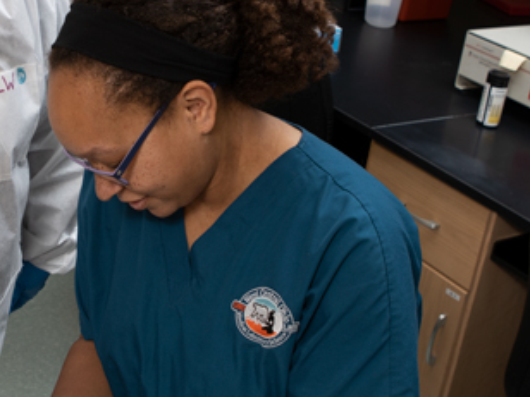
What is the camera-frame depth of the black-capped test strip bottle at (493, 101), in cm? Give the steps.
Opposite edges: (500, 68), (486, 126)
Real span parallel to the image plane ≈ 12.9 cm
Span in the image = √((500 - 486)² + (126 - 68)²) = 60 px
Focal length ≈ 970 px
Depth = focal length × real span / span in the image = 970 × 12.9 / 60 = 208.6 cm
